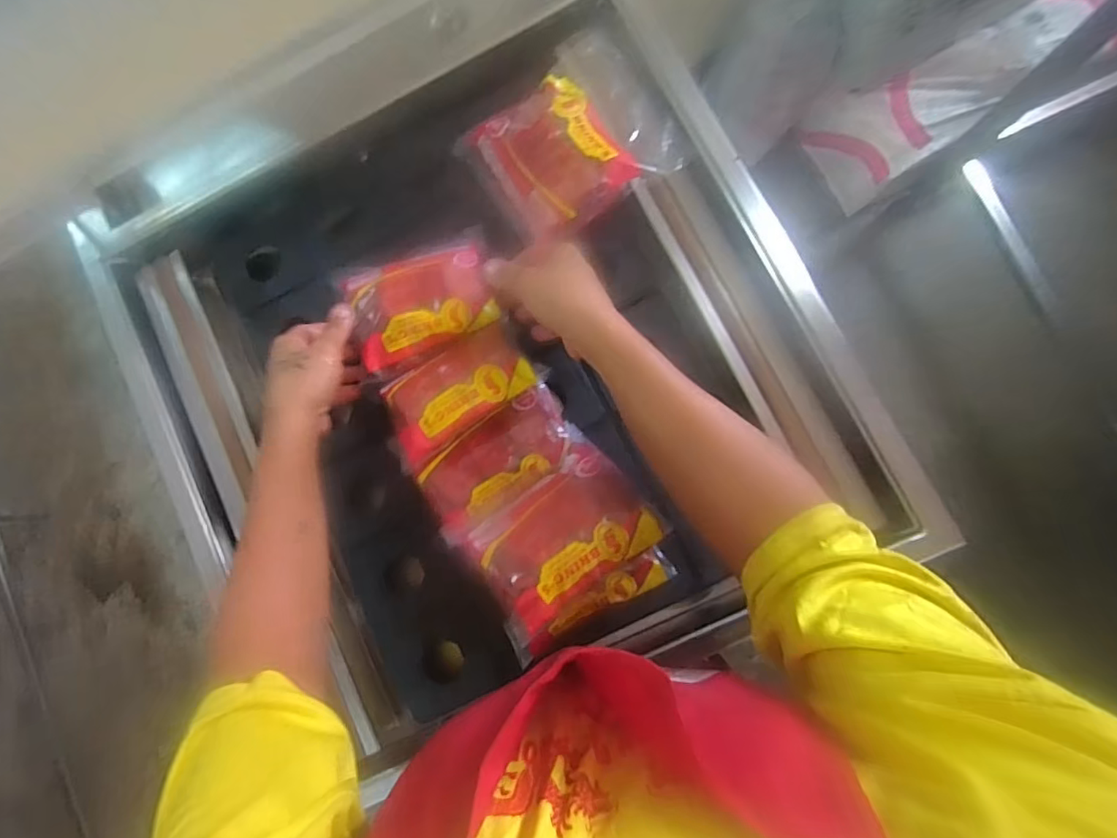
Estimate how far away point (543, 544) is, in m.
0.407
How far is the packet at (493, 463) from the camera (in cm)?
46.0
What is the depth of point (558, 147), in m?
0.454
